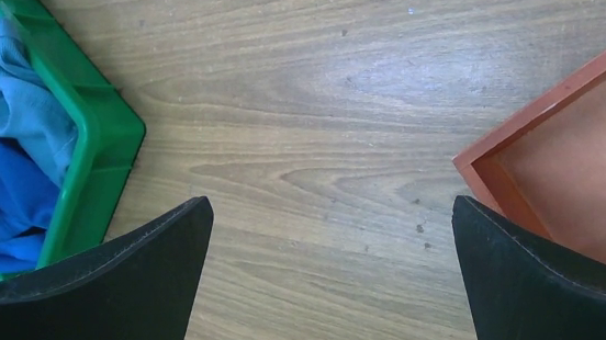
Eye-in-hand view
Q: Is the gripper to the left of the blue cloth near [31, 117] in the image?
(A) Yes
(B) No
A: B
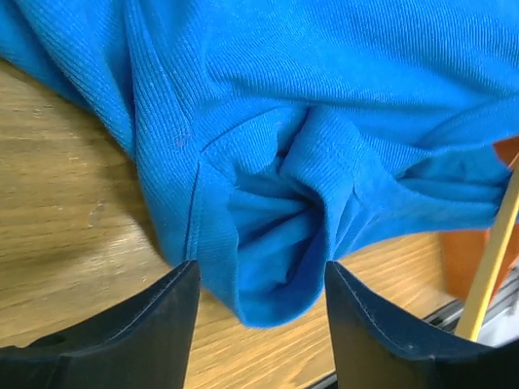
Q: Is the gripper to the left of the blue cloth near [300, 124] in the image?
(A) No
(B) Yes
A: B
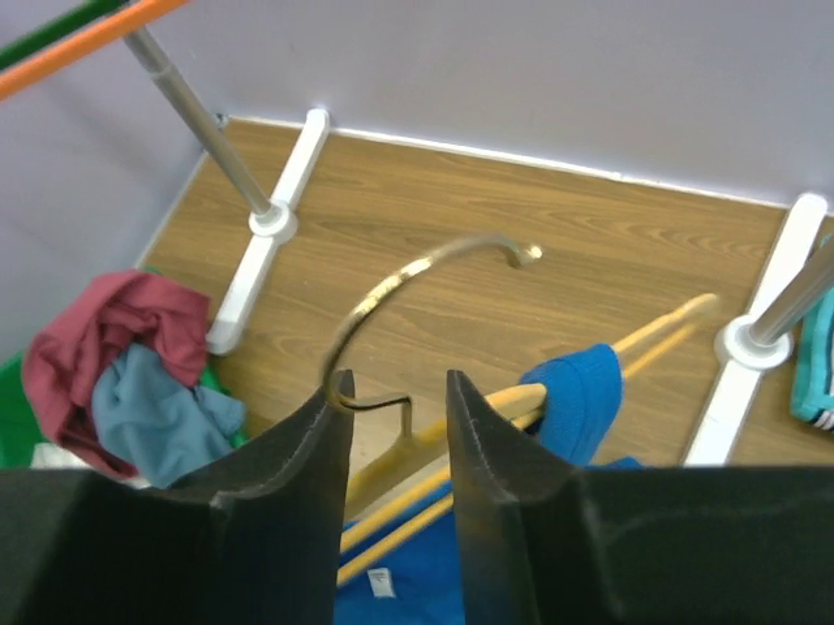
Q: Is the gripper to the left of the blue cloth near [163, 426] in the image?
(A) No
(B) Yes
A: A
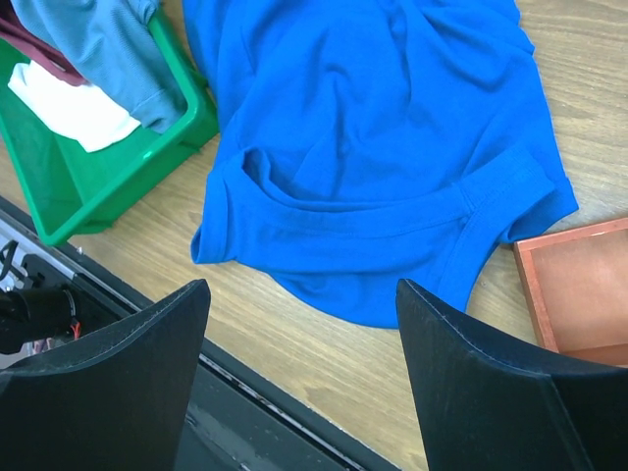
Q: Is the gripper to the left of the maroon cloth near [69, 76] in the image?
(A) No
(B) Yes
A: A
